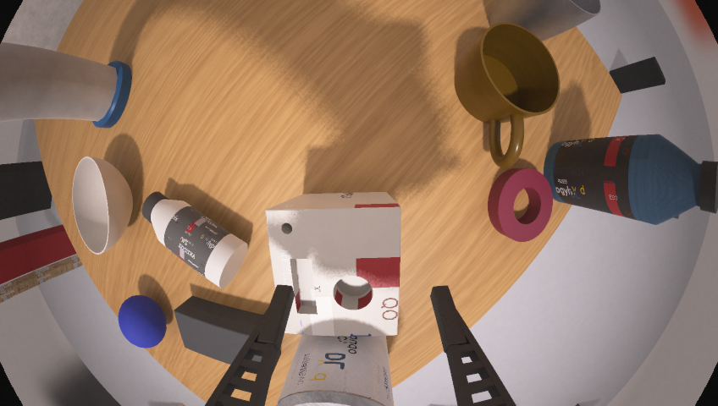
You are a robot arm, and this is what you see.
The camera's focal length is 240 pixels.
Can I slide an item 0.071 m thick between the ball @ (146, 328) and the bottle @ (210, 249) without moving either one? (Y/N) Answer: Y
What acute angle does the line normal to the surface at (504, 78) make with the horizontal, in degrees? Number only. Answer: 90
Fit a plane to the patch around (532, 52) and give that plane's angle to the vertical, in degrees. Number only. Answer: 1
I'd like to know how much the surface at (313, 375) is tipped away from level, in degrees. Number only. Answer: 90
